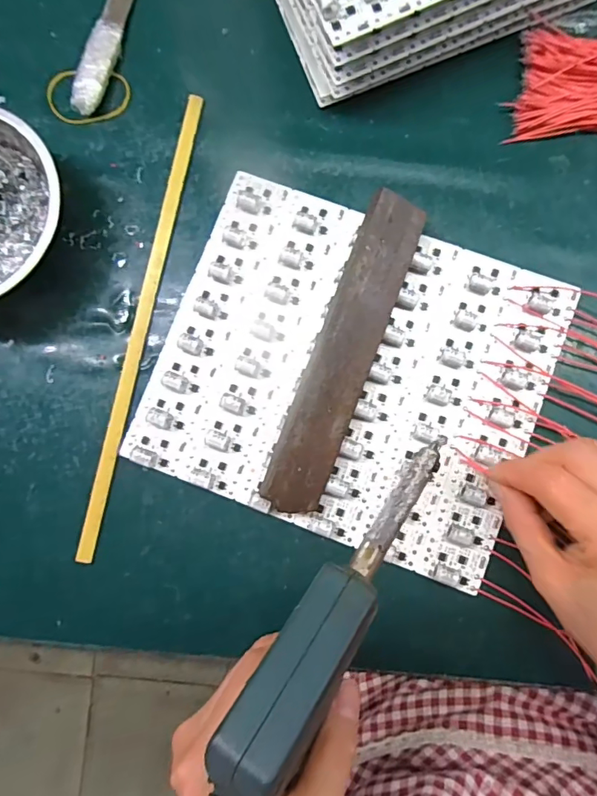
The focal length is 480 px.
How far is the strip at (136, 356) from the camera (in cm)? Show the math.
Edges: (197, 96), (84, 565)
Physical size ≈ 31.6 cm
Size in the image = √((197 - 84)² + (565 - 96)²) = 482 px
Depth = focal length · physical size / size in the image = 480 · 31.6 / 482 = 31.5 cm
